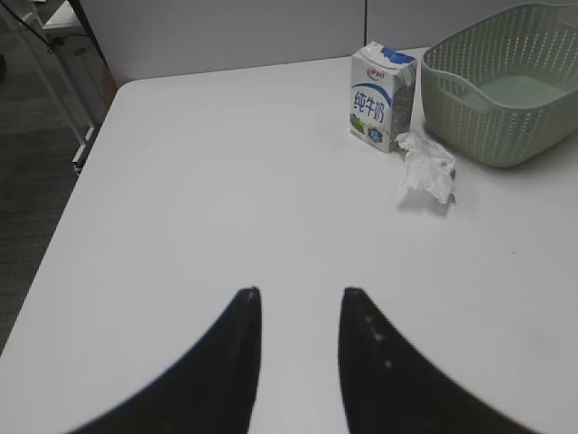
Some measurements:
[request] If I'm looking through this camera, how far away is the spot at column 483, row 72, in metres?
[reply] Approximately 0.590m
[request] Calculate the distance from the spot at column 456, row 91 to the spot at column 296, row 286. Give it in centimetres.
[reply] Approximately 26.3cm
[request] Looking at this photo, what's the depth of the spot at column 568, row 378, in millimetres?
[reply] Approximately 339mm
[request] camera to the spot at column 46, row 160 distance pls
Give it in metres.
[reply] Approximately 1.703m
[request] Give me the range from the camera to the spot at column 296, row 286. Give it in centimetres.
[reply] Approximately 41.6cm
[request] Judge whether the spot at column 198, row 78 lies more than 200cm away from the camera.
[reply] No
